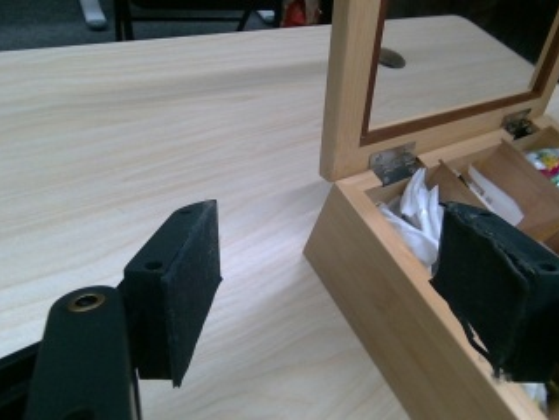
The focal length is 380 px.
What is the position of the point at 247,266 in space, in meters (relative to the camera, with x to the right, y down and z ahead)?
(-0.021, 0.037, 0.250)

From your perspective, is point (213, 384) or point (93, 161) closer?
point (213, 384)

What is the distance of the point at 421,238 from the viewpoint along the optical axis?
19.3 centimetres

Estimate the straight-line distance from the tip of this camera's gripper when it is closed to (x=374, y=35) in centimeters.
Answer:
11.2

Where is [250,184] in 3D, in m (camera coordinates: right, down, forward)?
(-0.022, -0.020, 0.296)

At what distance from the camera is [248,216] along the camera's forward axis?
10.86 inches

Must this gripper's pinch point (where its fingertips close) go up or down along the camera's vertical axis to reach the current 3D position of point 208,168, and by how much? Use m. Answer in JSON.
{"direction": "up", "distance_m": 0.039}

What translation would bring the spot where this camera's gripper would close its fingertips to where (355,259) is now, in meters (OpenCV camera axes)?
(0.028, 0.021, 0.100)

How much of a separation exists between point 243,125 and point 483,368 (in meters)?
0.258

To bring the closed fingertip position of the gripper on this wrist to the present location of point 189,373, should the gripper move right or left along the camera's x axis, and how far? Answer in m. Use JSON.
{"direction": "left", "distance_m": 0.063}

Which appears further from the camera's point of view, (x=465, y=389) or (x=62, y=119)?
(x=62, y=119)

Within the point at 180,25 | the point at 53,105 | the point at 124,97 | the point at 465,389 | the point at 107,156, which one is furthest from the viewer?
the point at 180,25

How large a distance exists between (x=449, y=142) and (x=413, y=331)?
0.439ft

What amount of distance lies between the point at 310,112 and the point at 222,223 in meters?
0.158

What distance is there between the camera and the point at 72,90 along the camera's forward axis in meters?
0.323

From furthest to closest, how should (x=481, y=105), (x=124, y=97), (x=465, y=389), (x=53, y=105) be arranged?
1. (x=124, y=97)
2. (x=53, y=105)
3. (x=481, y=105)
4. (x=465, y=389)

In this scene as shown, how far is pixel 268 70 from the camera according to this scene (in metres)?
0.399

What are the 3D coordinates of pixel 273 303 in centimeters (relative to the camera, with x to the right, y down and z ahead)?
(-0.4, 5.8, 23.7)

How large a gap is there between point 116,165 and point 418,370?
240 mm

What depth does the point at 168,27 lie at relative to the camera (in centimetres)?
155.9

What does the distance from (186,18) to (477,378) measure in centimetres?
154.6

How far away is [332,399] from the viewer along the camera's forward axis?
8.21 inches

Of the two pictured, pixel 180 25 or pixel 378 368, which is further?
pixel 180 25

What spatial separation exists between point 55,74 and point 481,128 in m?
0.348

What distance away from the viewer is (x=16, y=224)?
9.40 inches

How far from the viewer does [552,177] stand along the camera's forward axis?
0.279 m

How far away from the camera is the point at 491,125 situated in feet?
0.883
